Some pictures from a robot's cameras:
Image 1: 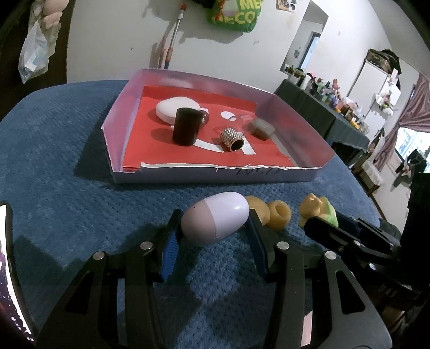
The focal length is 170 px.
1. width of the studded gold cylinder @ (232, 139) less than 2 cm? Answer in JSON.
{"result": false}
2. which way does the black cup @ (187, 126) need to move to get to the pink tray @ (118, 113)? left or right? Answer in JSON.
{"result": "left"}
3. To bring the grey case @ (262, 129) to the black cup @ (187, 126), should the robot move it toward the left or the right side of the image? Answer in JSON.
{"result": "left"}
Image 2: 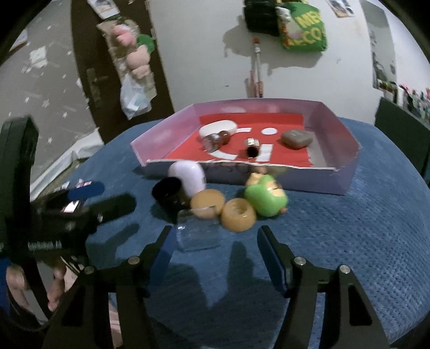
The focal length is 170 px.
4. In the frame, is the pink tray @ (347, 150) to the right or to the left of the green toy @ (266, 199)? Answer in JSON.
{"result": "right"}
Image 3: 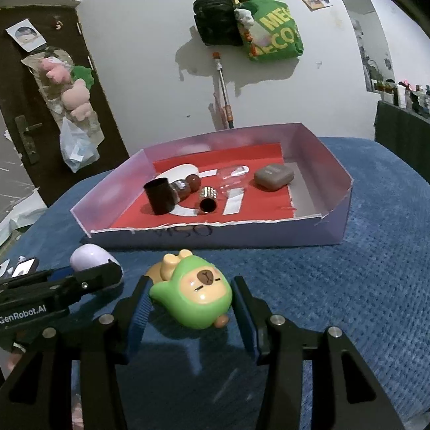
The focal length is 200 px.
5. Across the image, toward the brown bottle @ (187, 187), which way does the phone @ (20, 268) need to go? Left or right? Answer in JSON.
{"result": "right"}
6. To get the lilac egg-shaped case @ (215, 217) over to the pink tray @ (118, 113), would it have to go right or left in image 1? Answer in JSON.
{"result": "left"}
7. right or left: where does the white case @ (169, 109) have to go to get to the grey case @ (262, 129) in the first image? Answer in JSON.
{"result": "right"}
